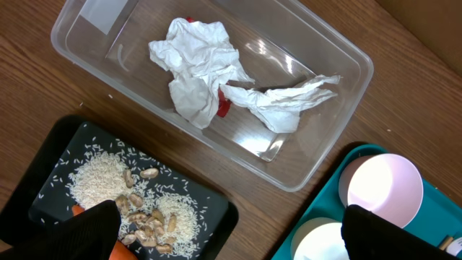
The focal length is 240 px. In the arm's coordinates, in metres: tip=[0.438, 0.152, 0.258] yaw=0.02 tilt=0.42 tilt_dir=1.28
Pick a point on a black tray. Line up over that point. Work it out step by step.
Black tray: pixel (34, 212)
Spot straight below the gripper: (207, 143)
Error right in the image ≈ -0.246 m
Error up in the image ≈ -0.098 m
Image right, in the arm's axes = (cos(yaw), sin(yaw)) = (cos(0.02), sin(0.02)) = (1.000, 0.020)
Image up, in the arm's axes = (-sin(yaw), cos(yaw)) = (-0.020, 1.000)
Move = error right * image right + error up * image up = -0.246 * (1.000, 0.020) + (-0.098) * (-0.020, 1.000) = (-0.244, -0.103) m
Goal = tip + move = (0.438, 0.152) + (-0.244, -0.103) = (0.194, 0.049) m
Length of the move = sqrt((-0.244)^2 + (-0.103)^2) = 0.265 m
Lined up before the move (within 0.02 m)? 0.265 >= 0.02, so no
